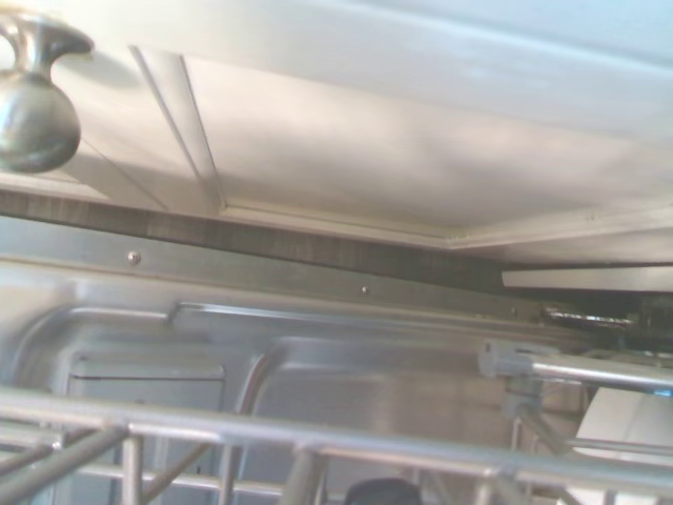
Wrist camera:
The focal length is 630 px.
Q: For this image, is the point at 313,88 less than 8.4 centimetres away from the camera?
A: No
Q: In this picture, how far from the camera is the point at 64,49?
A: 16.3 centimetres from the camera.
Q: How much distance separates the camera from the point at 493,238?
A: Close to 54.8 centimetres.
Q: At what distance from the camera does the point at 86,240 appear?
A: Roughly 33.5 centimetres.
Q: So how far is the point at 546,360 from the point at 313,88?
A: Approximately 14.1 centimetres.
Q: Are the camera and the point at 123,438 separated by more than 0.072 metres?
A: Yes
